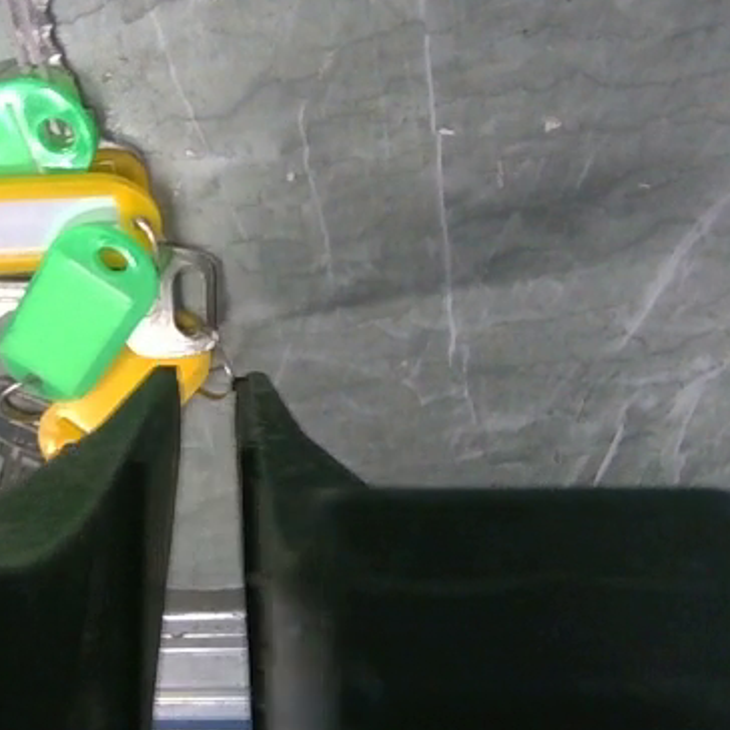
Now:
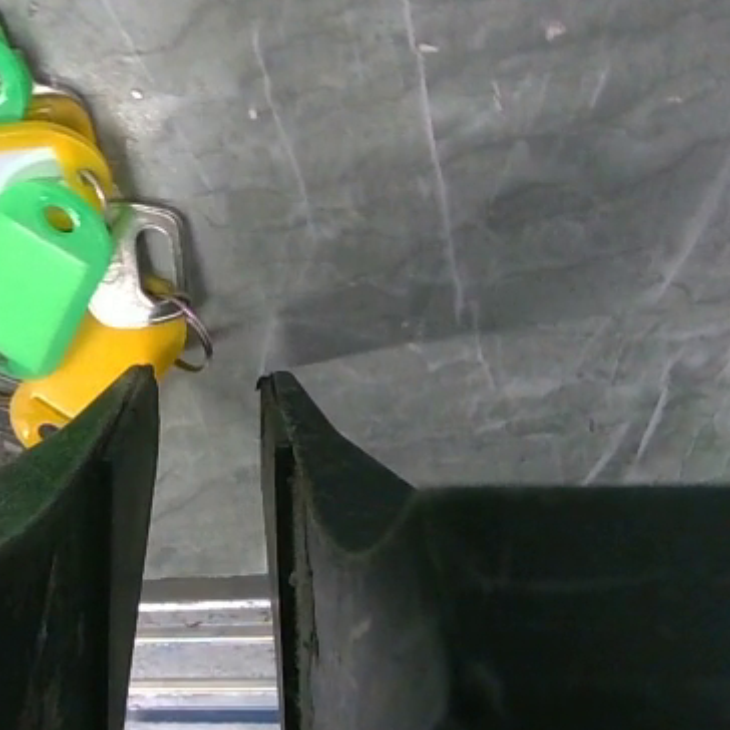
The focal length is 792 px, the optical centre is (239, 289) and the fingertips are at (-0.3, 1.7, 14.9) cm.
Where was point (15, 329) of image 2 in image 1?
[54, 355]
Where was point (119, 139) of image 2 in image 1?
[168, 191]
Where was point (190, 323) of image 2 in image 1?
[216, 355]
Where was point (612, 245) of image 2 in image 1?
[586, 303]
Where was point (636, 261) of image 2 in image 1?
[604, 317]
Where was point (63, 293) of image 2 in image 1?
[107, 325]
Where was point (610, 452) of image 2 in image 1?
[570, 480]
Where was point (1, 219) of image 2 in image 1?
[57, 256]
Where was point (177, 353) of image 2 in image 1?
[200, 382]
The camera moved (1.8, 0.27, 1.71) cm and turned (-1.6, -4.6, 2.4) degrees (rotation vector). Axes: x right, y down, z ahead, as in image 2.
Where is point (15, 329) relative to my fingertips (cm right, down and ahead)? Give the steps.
Match in image 1: (54, 355)
Lens distortion: small
Without the rotation = (54, 355) rotated by (1.6, 4.6, -2.4) degrees = (123, 338)
Shift in x = 123 − 15 = 108 px
Pixels from centre = 123 − 239 = -116 px
Depth = (focal length × move right − pixels from centre × move ahead) ÷ shift = (792 × 1.8 − (-116) × 1.71) ÷ 108 = (1425.6 − (-198.36)) ÷ 108 = 1623.96 ÷ 108 = 15.0 cm
Right of the camera = (x − centre x) × depth ÷ focal length = (15 − 239) × 15.0 ÷ 792 = -4.2 cm
Down from the camera = (y − centre y) × depth ÷ focal length = (329 − 289) × 15.0 ÷ 792 = 0.8 cm
From the fingertips = (right, down, depth) − fingertips = (-4.2, 0.8, 15.0) − (-0.3, 1.7, 14.9) = (-3.9, -0.9, 0.1) cm
Between the fingers? maybe
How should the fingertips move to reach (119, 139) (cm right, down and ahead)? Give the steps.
Match in image 1: (168, 191)
Lens distortion: small
Without the rotation = (168, 191) rotated by (1.6, 4.6, -2.4) degrees = (227, 171)
Shift in x = 227 − 119 = 108 px
Pixels from centre = 227 − 239 = -12 px
Depth = (focal length × move right − pixels from centre × move ahead) ÷ shift = (792 × 1.8 − (-12) × 1.71) ÷ 108 = (1425.6 − (-20.52)) ÷ 108 = 1446.12 ÷ 108 = 13.4 cm
Right of the camera = (x − centre x) × depth ÷ focal length = (119 − 239) × 13.4 ÷ 792 = -2.0 cm
Down from the camera = (y − centre y) × depth ÷ focal length = (139 − 289) × 13.4 ÷ 792 = -2.5 cm
From the fingertips = (right, down, depth) − fingertips = (-2.0, -2.5, 13.4) − (-0.3, 1.7, 14.9) = (-1.7, -4.2, -1.5) cm
Between the fingers? no
